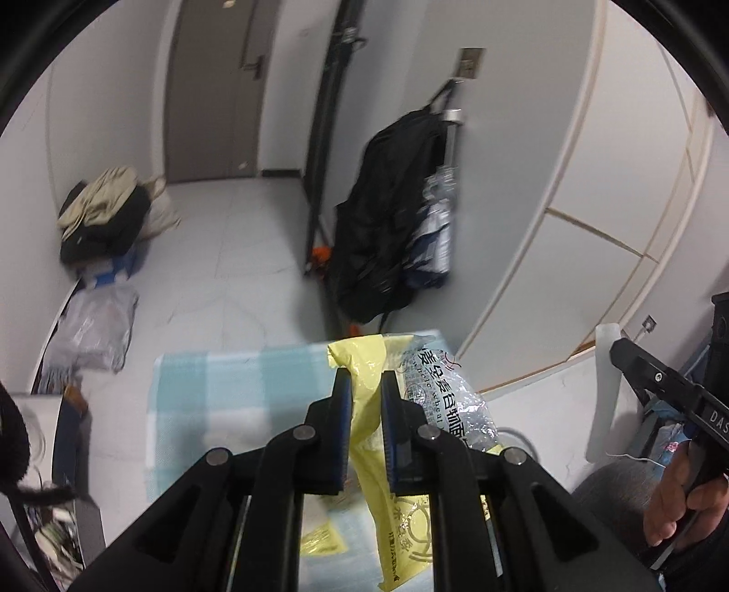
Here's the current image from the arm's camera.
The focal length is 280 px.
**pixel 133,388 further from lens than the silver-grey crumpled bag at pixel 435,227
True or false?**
True.

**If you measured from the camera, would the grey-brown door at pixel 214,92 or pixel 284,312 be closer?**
Between the grey-brown door at pixel 214,92 and pixel 284,312, the one more in the foreground is pixel 284,312.

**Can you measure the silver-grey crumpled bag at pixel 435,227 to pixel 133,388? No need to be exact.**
The distance from the silver-grey crumpled bag at pixel 435,227 to pixel 133,388 is 94 cm.

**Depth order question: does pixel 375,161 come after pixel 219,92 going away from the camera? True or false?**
False.

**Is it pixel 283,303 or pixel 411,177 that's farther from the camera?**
Of pixel 283,303 and pixel 411,177, the more remote from the camera is pixel 283,303.

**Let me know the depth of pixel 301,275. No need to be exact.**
Measured from the camera, pixel 301,275 is 121 cm away.

